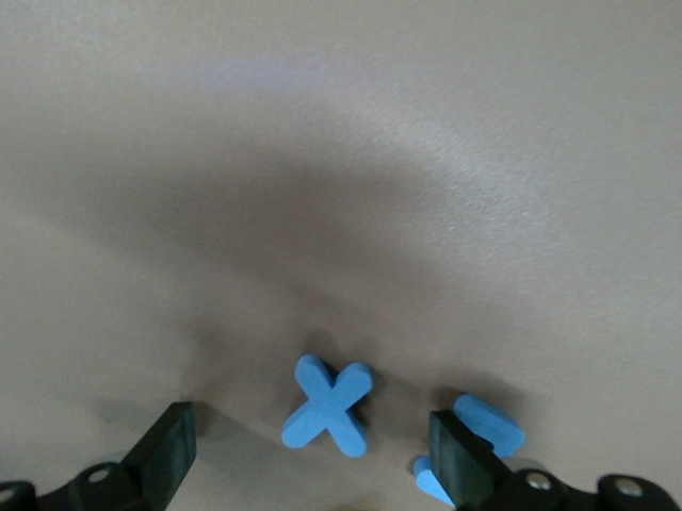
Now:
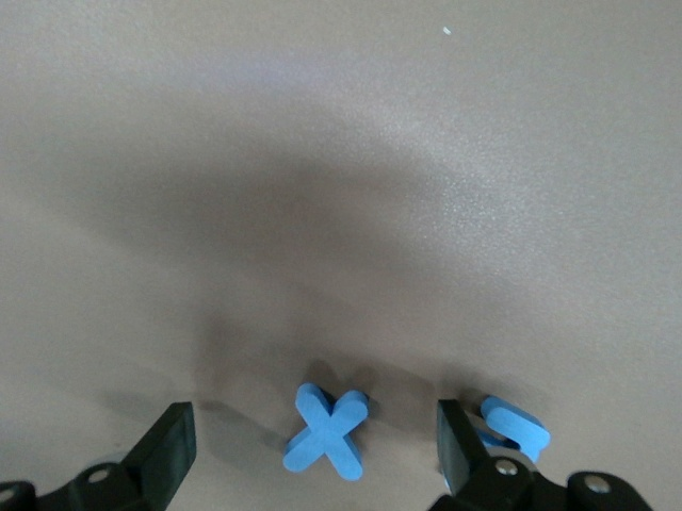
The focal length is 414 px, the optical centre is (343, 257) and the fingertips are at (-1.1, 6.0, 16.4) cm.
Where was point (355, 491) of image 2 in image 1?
[357, 469]
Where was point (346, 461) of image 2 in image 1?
[349, 437]
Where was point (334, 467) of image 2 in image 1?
[335, 443]
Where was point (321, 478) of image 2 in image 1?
[322, 455]
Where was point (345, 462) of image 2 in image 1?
[348, 438]
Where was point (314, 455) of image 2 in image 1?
[315, 430]
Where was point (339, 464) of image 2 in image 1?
[341, 440]
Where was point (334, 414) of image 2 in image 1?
[336, 386]
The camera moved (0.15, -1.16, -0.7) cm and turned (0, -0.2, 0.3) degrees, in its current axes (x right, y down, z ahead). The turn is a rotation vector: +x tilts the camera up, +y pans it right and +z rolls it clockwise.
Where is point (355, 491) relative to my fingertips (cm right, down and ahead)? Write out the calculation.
In image 1: (357, 469)
Lens distortion: small
Corrected for the turn = (357, 469) rotated by (0, 0.2, -0.3) degrees = (360, 469)
Disparity in y = 469 - 491 = -22 px
Pixels from centre = 469 - 257 = 212 px
Depth = (focal length · move down - pixels from centre · move ahead) / disparity = (414 · (-1.16) - 212 · (-0.7)) / (-22) = (-480.24 - (-148.4)) / (-22) = -331.84 / (-22) = 15.1 cm
Right of the camera = (x - centre x) · depth / focal length = (355 - 343) · 15.1 / 414 = 0.4 cm
Down from the camera = (y - centre y) · depth / focal length = (491 - 257) · 15.1 / 414 = 8.5 cm
From the fingertips = (right, down, depth) - fingertips = (0.4, 8.5, 15.1) - (-1.1, 6.0, 16.4) = (1.5, 2.5, -1.3) cm
Would closing now pinch that exact spot? no
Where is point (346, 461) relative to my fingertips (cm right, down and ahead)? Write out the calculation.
In image 1: (349, 437)
Lens distortion: small
Corrected for the turn = (349, 437) rotated by (0, 0.2, -0.3) degrees = (351, 437)
Disparity in y = 437 - 461 = -24 px
Pixels from centre = 437 - 257 = 180 px
Depth = (focal length · move down - pixels from centre · move ahead) / disparity = (414 · (-1.16) - 180 · (-0.7)) / (-24) = (-480.24 - (-126)) / (-24) = -354.24 / (-24) = 14.8 cm
Right of the camera = (x - centre x) · depth / focal length = (346 - 343) · 14.8 / 414 = 0.1 cm
Down from the camera = (y - centre y) · depth / focal length = (461 - 257) · 14.8 / 414 = 7.3 cm
From the fingertips = (right, down, depth) - fingertips = (0.1, 7.3, 14.8) - (-1.1, 6.0, 16.4) = (1.2, 1.3, -1.6) cm
Would closing now pinch that exact spot? maybe
